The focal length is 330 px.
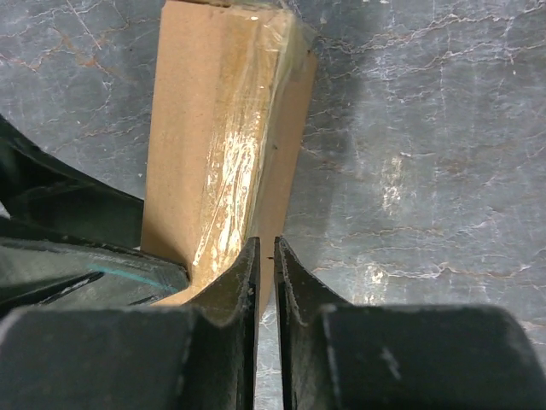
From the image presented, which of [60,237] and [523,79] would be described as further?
[523,79]

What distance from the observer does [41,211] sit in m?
0.17

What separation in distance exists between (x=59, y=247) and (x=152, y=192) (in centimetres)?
4.2

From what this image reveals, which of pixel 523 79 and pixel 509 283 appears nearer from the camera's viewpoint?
pixel 523 79

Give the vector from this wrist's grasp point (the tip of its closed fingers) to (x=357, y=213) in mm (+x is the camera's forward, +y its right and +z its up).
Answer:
(73, 59, 13)

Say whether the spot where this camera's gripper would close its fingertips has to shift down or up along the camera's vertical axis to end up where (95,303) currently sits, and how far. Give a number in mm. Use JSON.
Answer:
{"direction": "down", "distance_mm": 23}

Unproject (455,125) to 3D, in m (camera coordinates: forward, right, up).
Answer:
(0.197, 0.110, 0.048)

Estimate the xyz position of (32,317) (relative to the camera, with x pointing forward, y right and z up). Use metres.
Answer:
(0.035, -0.025, -0.012)

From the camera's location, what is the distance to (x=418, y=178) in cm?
20.9

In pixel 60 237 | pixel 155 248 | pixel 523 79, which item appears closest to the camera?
pixel 60 237

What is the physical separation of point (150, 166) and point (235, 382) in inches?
4.18

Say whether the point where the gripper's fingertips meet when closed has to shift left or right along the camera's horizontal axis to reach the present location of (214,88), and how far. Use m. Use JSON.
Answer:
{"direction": "left", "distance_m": 0.020}

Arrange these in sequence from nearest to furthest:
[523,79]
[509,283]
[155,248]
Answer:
[155,248], [523,79], [509,283]

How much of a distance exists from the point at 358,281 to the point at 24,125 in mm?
287

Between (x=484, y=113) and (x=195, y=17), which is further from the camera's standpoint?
(x=484, y=113)

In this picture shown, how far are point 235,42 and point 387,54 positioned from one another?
0.368 ft

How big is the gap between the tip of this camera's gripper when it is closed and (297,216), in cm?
8.6

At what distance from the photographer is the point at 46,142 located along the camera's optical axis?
0.866 ft

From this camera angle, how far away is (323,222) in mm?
229

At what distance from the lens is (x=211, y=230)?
14.3 cm

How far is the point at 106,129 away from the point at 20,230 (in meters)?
0.15

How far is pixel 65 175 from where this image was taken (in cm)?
16.3

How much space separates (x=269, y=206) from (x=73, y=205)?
100 mm

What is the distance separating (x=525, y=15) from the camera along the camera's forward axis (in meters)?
0.18

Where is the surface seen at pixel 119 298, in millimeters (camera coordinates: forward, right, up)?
(143, -66, -40)

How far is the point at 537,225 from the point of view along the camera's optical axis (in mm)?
200

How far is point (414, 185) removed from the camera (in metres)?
0.21
